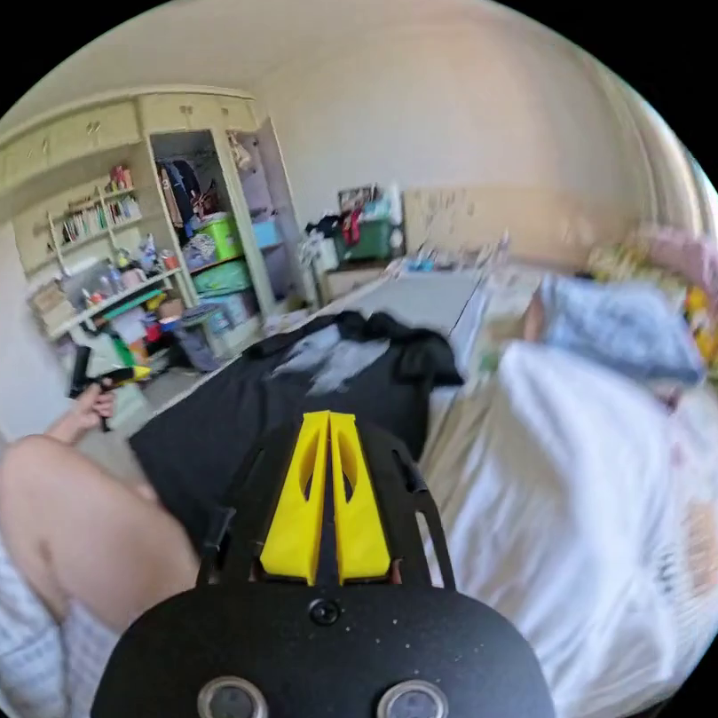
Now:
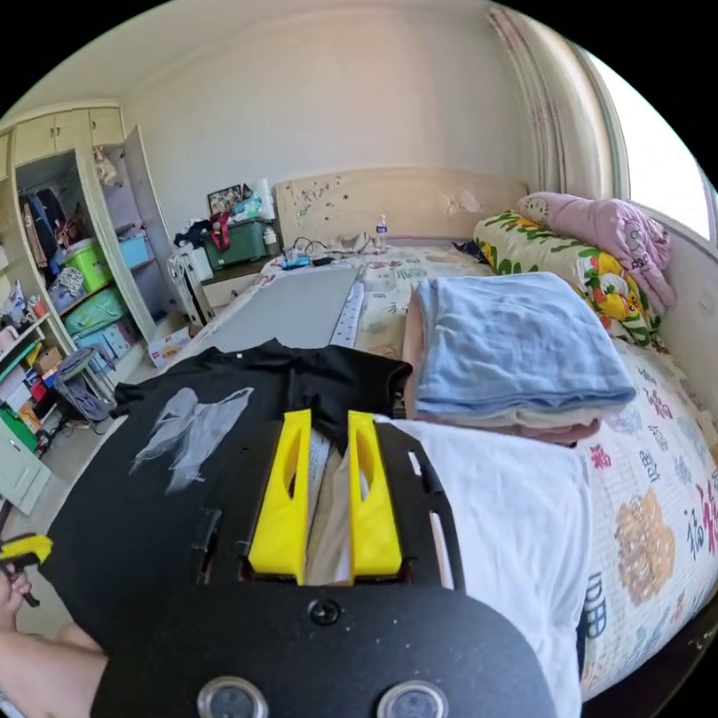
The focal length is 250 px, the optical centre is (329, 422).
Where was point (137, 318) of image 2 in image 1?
[259, 293]
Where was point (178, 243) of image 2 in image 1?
[309, 232]
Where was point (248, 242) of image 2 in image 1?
[374, 241]
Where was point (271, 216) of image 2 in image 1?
[398, 220]
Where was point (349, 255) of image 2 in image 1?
[471, 265]
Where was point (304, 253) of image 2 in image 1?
[428, 258]
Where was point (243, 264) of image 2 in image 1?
[369, 261]
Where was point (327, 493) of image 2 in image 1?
[459, 417]
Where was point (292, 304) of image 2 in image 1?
[421, 295]
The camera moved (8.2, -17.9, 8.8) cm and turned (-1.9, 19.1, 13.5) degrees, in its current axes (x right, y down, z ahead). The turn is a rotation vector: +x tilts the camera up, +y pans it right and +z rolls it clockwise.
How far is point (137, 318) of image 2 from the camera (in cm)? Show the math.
In image 1: (259, 293)
Lens distortion: too large to triangulate
Depth ≈ 201.1 cm
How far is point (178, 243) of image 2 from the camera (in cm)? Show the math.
In image 1: (309, 232)
Lens distortion: too large to triangulate
Depth ≈ 176.6 cm
